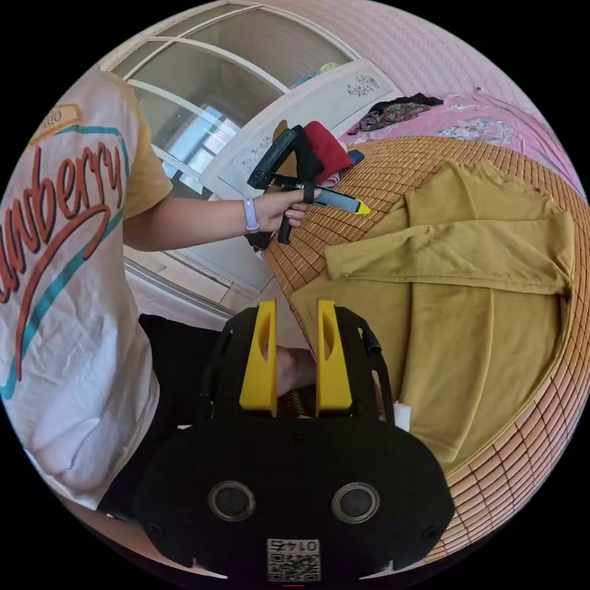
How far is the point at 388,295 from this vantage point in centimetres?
26.3

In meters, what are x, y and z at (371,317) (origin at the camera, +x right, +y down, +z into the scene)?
(0.131, 0.029, 0.269)

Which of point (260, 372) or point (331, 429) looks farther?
point (260, 372)

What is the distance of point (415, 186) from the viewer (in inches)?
12.00

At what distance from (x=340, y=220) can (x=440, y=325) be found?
15.04 inches

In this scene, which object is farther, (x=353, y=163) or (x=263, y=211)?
(x=353, y=163)

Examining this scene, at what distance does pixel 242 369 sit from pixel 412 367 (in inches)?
9.01

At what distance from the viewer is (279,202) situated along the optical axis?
10.16 inches

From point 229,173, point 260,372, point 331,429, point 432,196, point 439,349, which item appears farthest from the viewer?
point 229,173

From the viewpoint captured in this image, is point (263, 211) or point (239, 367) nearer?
point (239, 367)

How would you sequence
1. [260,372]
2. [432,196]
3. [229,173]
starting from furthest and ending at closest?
[229,173] > [432,196] > [260,372]

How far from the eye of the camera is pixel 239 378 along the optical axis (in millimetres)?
67

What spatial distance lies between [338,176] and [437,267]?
56.0 centimetres

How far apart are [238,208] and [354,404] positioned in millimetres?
306

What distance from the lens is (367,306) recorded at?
0.927ft

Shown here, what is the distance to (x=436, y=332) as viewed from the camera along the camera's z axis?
7.30 inches

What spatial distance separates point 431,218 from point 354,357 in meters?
0.348

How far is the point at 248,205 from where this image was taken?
25.8 cm

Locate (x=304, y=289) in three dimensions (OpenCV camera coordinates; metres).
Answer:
(0.026, -0.023, 0.398)

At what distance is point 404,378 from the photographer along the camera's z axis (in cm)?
19.3

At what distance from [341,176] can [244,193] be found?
2.259 ft

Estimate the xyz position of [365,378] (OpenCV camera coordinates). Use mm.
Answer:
(31, 34, 66)

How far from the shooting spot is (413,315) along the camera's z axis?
0.218 metres
